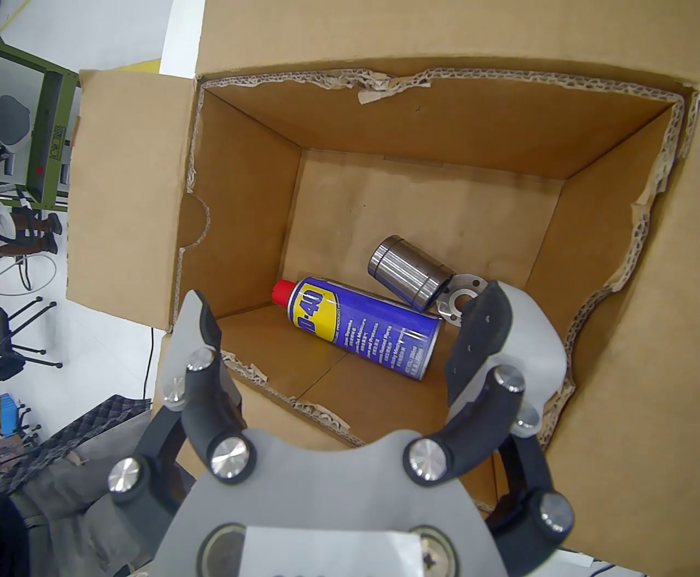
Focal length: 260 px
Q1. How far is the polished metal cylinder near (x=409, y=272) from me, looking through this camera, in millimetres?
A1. Close to 236 millimetres.

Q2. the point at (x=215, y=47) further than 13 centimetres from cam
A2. Yes

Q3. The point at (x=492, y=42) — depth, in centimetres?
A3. Roughly 11.3 centimetres.

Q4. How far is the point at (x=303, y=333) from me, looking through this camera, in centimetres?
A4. Around 30.7 centimetres.

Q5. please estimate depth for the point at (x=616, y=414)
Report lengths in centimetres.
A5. 10.8 centimetres.

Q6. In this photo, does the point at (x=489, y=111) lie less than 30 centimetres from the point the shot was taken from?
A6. Yes

